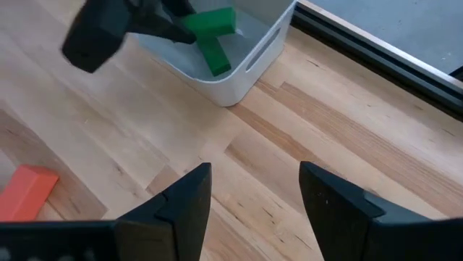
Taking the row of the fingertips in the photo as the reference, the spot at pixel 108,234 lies below it.
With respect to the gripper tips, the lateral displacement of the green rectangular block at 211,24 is 0.040 m left.
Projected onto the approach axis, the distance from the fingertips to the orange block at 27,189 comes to 0.121 m.
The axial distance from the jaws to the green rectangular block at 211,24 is 0.201 m.
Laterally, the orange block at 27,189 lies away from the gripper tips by 0.241 m left.
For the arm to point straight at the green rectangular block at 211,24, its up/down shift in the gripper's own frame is 0.076 m up.
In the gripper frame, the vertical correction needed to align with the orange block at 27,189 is 0.095 m down.
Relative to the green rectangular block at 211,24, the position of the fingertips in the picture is lower.
